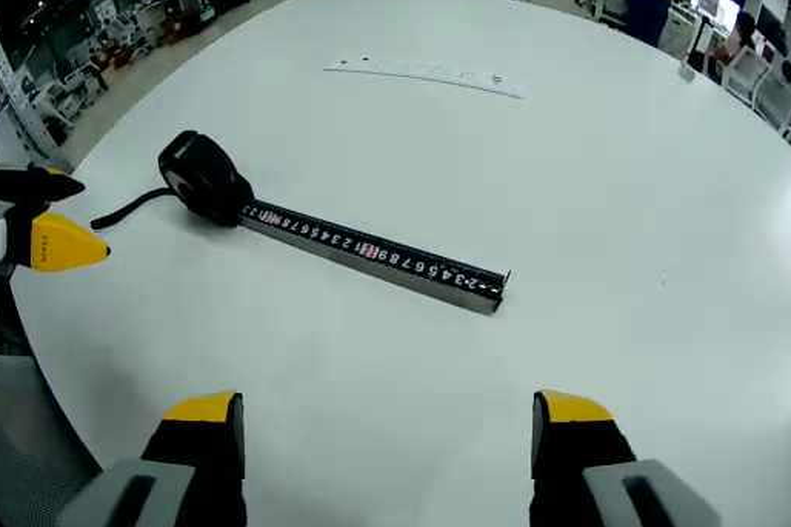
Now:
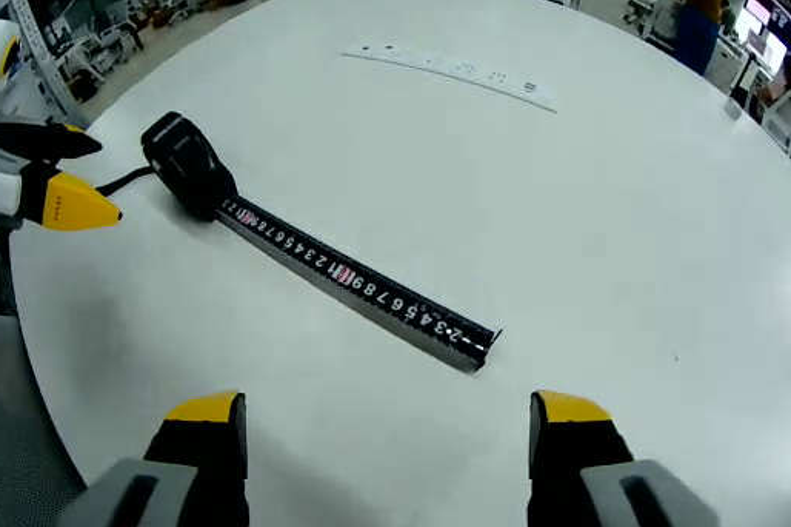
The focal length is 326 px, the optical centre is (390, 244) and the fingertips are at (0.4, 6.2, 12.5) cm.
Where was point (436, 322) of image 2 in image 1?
[455, 276]
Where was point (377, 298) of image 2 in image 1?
[402, 264]
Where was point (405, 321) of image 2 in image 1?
[429, 278]
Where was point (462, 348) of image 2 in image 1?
[480, 292]
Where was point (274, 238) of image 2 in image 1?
[300, 231]
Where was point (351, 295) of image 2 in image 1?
[379, 265]
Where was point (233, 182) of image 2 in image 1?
[250, 189]
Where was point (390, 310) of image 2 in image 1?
[414, 272]
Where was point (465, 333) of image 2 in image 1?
[481, 280]
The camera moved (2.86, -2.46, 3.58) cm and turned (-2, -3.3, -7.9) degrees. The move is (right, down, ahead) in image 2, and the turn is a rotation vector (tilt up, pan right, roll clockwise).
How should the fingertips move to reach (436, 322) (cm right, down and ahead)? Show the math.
In image 1: (455, 276)
Lens distortion: small
With the camera's turn undone = (455, 276) rotated by (2, 3.3, 7.9) degrees = (470, 275)
Shift in y = 275 - 322 = -47 px
Pixels from centre = 275 - 244 = 31 px
Depth = (focal length × move down - pixels from centre × move ahead) / shift = (326 × (-2.46) - 31 × 3.58) / (-47) = (-801.96 - 110.98) / (-47) = -912.94 / (-47) = 19.4 cm
Right of the camera ≈ 2.8 cm
Down from the camera ≈ 4.8 cm
From the fingertips = (right, down, depth) - fingertips = (2.8, 4.8, 19.4) - (0.4, 6.2, 12.5) = (2.4, -1.4, 6.9) cm
Between the fingers? no
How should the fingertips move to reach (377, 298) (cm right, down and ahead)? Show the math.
In image 1: (402, 264)
Lens distortion: small
With the camera's turn undone = (402, 264) rotated by (2, 3.3, 7.9) degrees = (419, 255)
Shift in y = 255 - 298 = -43 px
Pixels from centre = 255 - 244 = 11 px
Depth = (focal length × move down - pixels from centre × move ahead) / shift = (326 × (-2.46) - 11 × 3.58) / (-43) = (-801.96 - 39.38) / (-43) = -841.34 / (-43) = 19.6 cm
Right of the camera = (x - centre x) × depth / focal length = (377 - 390) × 19.6 / 326 = -0.8 cm
Down from the camera = (y - centre y) × depth / focal length = (298 - 244) × 19.6 / 326 = 3.2 cm
From the fingertips = (right, down, depth) - fingertips = (-0.8, 3.2, 19.6) - (0.4, 6.2, 12.5) = (-1.2, -3.0, 7.1) cm
Between the fingers? no
